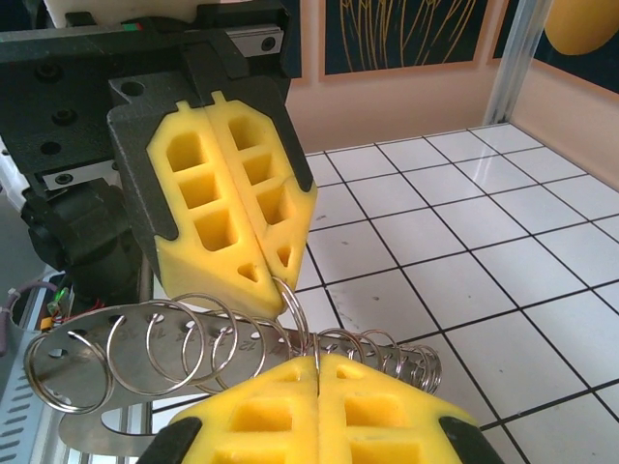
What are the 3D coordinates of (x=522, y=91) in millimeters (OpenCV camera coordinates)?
(442, -299, 782)

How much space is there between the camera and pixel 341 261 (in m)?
0.490

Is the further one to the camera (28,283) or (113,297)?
(28,283)

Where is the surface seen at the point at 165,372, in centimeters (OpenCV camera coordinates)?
(-4.0, 3.8, 10.5)

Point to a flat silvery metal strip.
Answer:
(107, 425)

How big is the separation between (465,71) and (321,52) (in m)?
0.310

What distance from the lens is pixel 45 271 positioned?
1.583 ft

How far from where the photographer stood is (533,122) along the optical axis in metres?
0.775

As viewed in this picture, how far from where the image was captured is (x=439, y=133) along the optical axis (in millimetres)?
748

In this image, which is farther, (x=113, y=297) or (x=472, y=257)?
(x=472, y=257)

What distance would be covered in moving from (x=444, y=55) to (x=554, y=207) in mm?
361

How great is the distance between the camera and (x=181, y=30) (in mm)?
134

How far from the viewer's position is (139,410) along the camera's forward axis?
0.347 metres

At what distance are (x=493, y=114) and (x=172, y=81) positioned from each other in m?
0.876

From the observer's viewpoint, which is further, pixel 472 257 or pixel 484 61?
pixel 484 61

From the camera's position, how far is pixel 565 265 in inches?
18.89

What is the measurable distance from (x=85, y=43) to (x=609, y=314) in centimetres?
52.6

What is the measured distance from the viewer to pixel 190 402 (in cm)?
35.3
